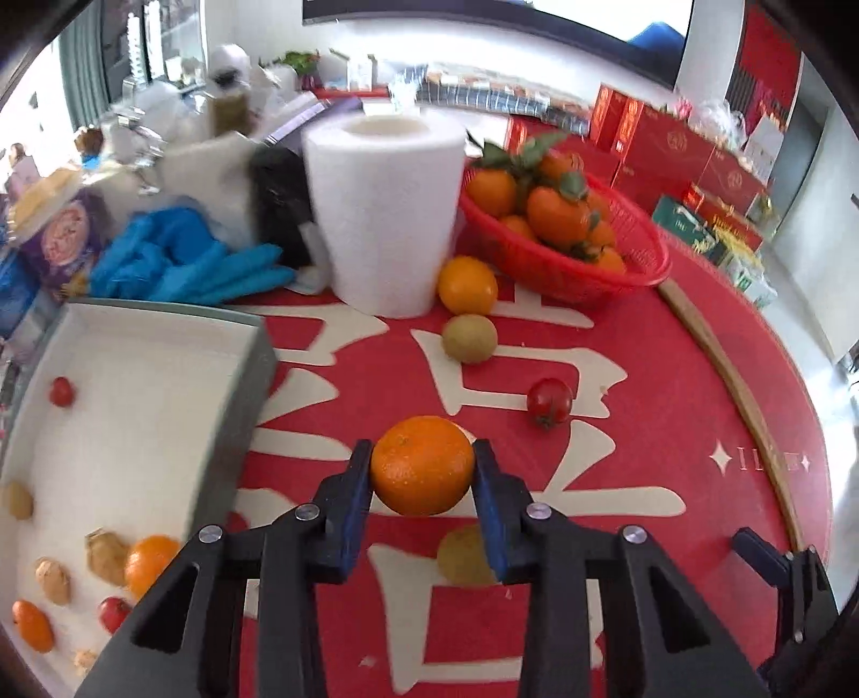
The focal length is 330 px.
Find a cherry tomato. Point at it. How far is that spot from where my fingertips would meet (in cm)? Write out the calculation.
Where the fingertips would meet: at (420, 452), depth: about 13.1 cm
Cherry tomato: at (548, 401), depth: about 14.9 cm
Forward = object depth - fingertip depth = 14.9 - 13.1 = 1.8 cm
Right of the fingertips: about 6.1 cm
Down from the fingertips: about -1.8 cm
Total distance = sqrt(forward^2 + right^2 + down^2) = sqrt(1.8^2 + 6.1^2 + (-1.8)^2) = 6.6 cm
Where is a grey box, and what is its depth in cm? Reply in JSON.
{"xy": [244, 397], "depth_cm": 12.9}
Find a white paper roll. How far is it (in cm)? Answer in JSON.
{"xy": [384, 212], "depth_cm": 13.9}
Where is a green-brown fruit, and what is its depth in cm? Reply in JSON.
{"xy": [463, 556], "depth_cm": 10.5}
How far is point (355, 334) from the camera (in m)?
0.185
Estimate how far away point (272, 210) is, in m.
0.170
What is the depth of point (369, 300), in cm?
18.5
